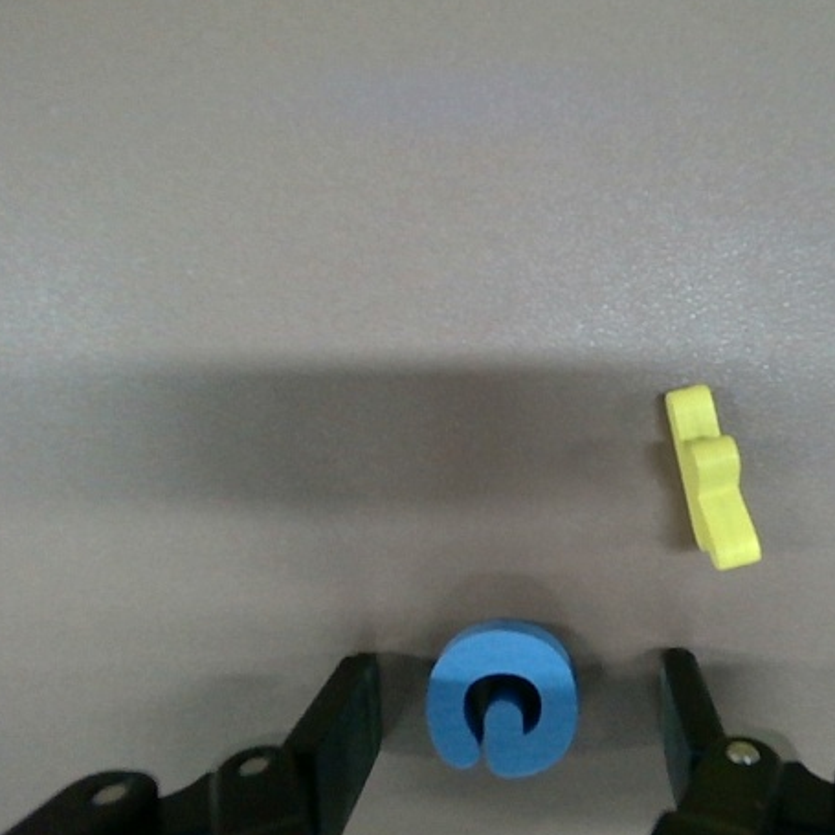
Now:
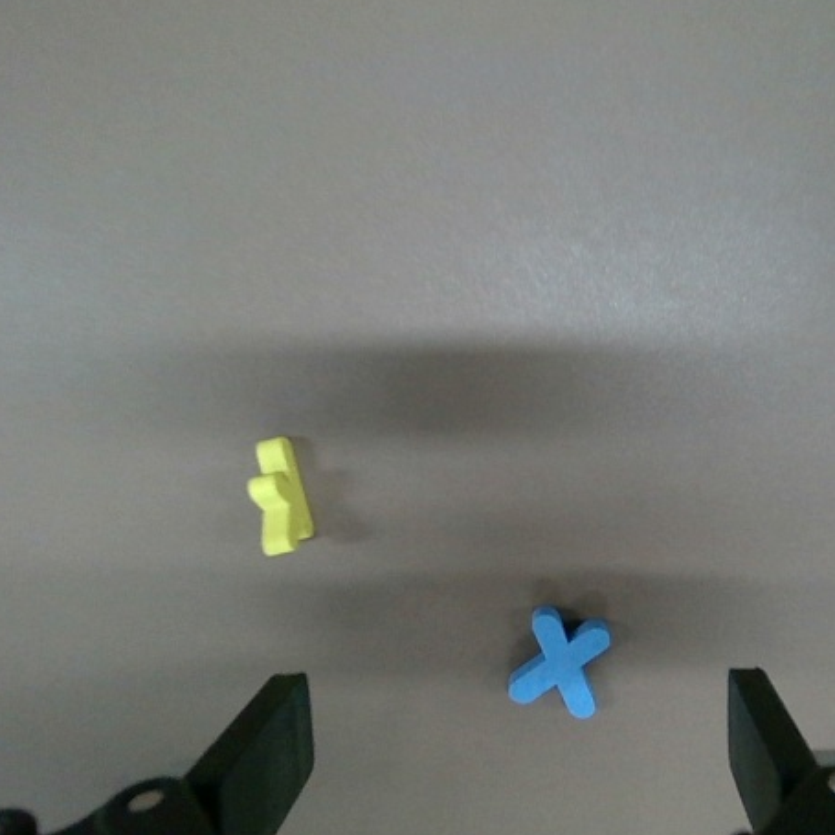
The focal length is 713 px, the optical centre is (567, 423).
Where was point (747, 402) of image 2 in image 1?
out of view
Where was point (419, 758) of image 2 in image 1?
out of view
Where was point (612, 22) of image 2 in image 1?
out of view
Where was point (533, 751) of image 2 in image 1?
out of view
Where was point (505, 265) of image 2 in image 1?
out of view
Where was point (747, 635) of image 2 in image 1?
out of view
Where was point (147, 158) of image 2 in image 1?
out of view
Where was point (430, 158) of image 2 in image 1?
out of view
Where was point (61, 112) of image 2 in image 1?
out of view
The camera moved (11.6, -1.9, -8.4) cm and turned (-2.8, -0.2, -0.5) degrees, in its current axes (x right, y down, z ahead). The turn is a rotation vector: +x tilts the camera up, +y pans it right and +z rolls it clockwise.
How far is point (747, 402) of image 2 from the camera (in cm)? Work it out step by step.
Match in image 1: out of view, so can't triangulate
Depth ≈ 23.0 cm
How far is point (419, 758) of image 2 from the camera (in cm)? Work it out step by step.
Match in image 1: out of view, so can't triangulate
Depth ≈ 24.5 cm
